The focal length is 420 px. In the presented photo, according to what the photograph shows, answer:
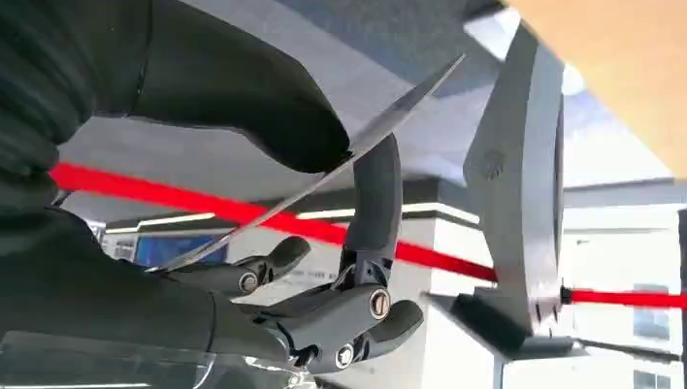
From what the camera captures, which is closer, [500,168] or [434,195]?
[500,168]

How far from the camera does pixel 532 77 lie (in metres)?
1.247

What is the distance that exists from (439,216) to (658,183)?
5.376 ft

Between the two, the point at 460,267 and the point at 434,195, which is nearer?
the point at 460,267

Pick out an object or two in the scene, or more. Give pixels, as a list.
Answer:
- card [402, 112]

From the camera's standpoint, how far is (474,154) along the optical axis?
1.325 m

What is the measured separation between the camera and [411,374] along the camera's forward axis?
3.059 meters

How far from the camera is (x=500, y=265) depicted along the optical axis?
116.8cm

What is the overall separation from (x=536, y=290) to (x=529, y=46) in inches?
28.77

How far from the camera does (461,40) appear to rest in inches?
63.31

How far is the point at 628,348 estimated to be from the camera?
314.7 cm

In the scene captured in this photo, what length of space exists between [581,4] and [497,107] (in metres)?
1.146

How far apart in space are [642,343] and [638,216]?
98.8 centimetres

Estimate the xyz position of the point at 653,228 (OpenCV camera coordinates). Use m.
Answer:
(2.430, 0.267, 3.234)

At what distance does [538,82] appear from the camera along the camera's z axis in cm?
127.3

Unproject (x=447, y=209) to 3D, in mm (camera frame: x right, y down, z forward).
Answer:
(856, 122, 3441)

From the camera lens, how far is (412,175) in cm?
346.1
